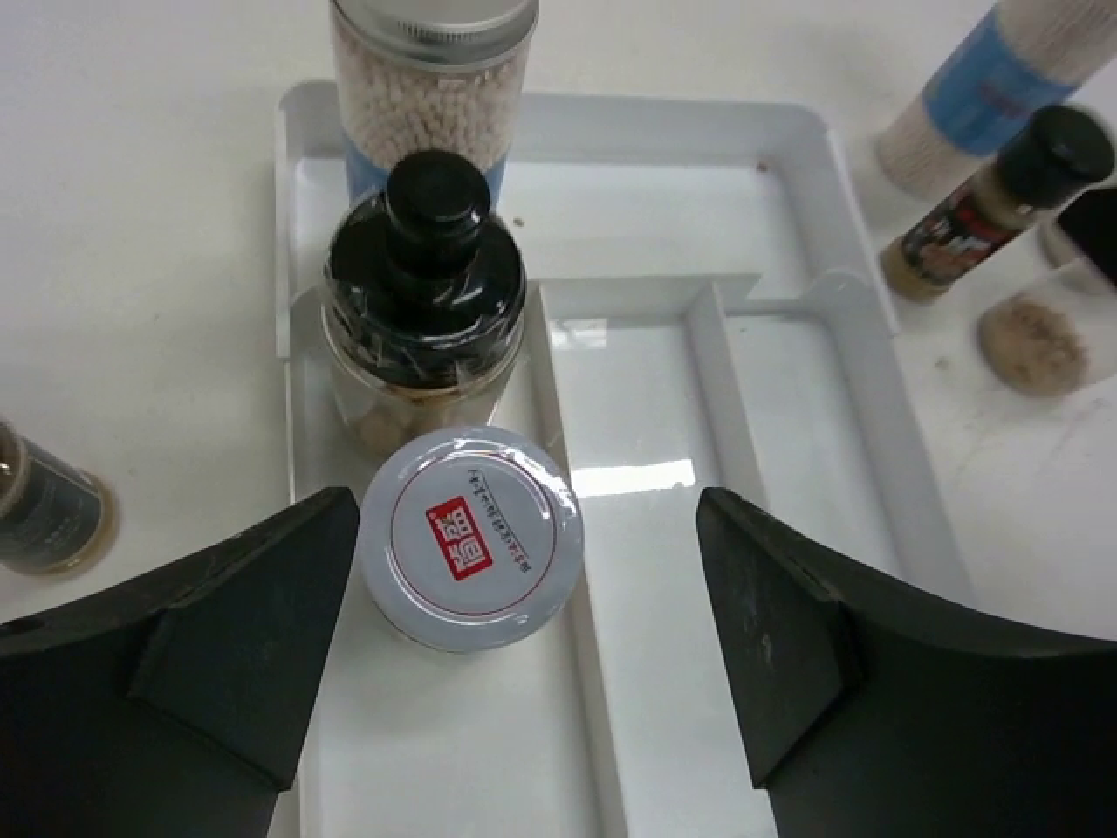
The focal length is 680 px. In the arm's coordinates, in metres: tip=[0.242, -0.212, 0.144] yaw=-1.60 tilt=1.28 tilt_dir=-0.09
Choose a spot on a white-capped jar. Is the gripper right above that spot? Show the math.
White-capped jar: pixel (472, 538)
Where the gripper would land: (498, 542)
Gap right in the picture ≈ -0.007 m
Gap up in the picture ≈ 0.001 m
Picture right, in the arm's axes = (cos(yaw), sin(yaw)) = (cos(-1.60), sin(-1.60)) = (-0.029, -1.000)
Picture up, in the arm's axes = (-sin(yaw), cos(yaw)) = (1.000, -0.029)
Move = gap right × picture right + gap up × picture up = -0.007 × (-0.029, -1.000) + 0.001 × (1.000, -0.029) = (0.001, 0.007) m
Goal = tip + move = (0.242, -0.212) + (0.001, 0.007) = (0.243, -0.205) m
Length of the move = √(0.001² + 0.007²) = 0.007 m
Lined up (within 0.02 m)? 0.007 < 0.02, so yes
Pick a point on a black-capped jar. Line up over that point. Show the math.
Black-capped jar: pixel (423, 280)
Where the gripper would land: (498, 542)
Gap right in the picture ≈ -0.025 m
Gap up in the picture ≈ 0.062 m
Picture right, in the arm's axes = (cos(yaw), sin(yaw)) = (cos(-1.60), sin(-1.60)) = (-0.029, -1.000)
Picture up, in the arm's axes = (-sin(yaw), cos(yaw)) = (1.000, -0.029)
Move = gap right × picture right + gap up × picture up = -0.025 × (-0.029, -1.000) + 0.062 × (1.000, -0.029) = (0.063, 0.023) m
Goal = tip + move = (0.242, -0.212) + (0.063, 0.023) = (0.305, -0.189) m
Length of the move = √(0.063² + 0.023²) = 0.067 m
Lined up before the move (within 0.02 m)? 0.067 ≥ 0.02, so no
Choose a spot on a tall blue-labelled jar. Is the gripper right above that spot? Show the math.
Tall blue-labelled jar: pixel (433, 70)
Where the gripper would land: (498, 542)
Gap right in the picture ≈ -0.028 m
Gap up in the picture ≈ 0.120 m
Picture right, in the arm's axes = (cos(yaw), sin(yaw)) = (cos(-1.60), sin(-1.60)) = (-0.029, -1.000)
Picture up, in the arm's axes = (-sin(yaw), cos(yaw)) = (1.000, -0.029)
Move = gap right × picture right + gap up × picture up = -0.028 × (-0.029, -1.000) + 0.120 × (1.000, -0.029) = (0.121, 0.025) m
Goal = tip + move = (0.242, -0.212) + (0.121, 0.025) = (0.363, -0.187) m
Length of the move = √(0.121² + 0.025²) = 0.124 m
Lined up (within 0.02 m)? 0.124 ≥ 0.02, so no
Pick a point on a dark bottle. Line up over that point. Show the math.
Dark bottle: pixel (44, 507)
Where the gripper would land: (498, 542)
Gap right in the picture ≈ -0.136 m
Gap up in the picture ≈ 0.016 m
Picture right, in the arm's axes = (cos(yaw), sin(yaw)) = (cos(-1.60), sin(-1.60)) = (-0.029, -1.000)
Picture up, in the arm's axes = (-sin(yaw), cos(yaw)) = (1.000, -0.029)
Move = gap right × picture right + gap up × picture up = -0.136 × (-0.029, -1.000) + 0.016 × (1.000, -0.029) = (0.020, 0.136) m
Goal = tip + move = (0.242, -0.212) + (0.020, 0.136) = (0.262, -0.076) m
Length of the move = √(0.020² + 0.136²) = 0.137 m
Lined up before the move (within 0.02 m)? 0.137 ≥ 0.02, so no
